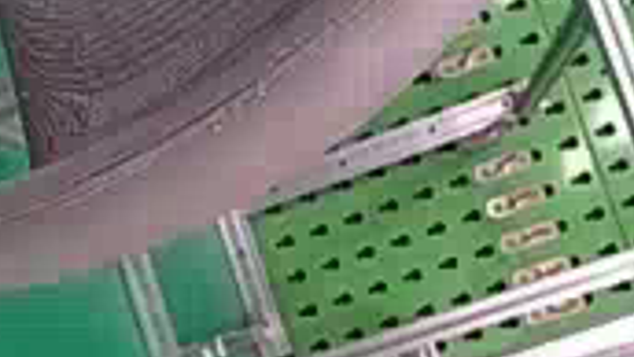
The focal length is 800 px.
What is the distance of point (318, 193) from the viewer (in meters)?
1.10

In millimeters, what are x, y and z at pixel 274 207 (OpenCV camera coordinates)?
(-60, 43, 1104)

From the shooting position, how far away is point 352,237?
3.582ft

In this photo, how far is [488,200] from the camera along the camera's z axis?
1077 mm

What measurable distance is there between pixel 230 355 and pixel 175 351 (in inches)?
8.33

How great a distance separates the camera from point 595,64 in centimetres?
108.5

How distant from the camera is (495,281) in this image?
1.06 m

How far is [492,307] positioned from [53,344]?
32.9 cm

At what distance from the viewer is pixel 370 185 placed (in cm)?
109.8

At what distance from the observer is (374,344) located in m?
0.63

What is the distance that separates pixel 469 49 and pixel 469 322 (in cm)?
57.1

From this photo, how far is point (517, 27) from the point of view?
1.10m

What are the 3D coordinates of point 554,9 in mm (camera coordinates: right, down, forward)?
(315, -223, 1102)

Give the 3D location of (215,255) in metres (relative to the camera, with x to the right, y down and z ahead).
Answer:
(-0.129, 0.099, 1.002)

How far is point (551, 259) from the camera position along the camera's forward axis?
1057mm
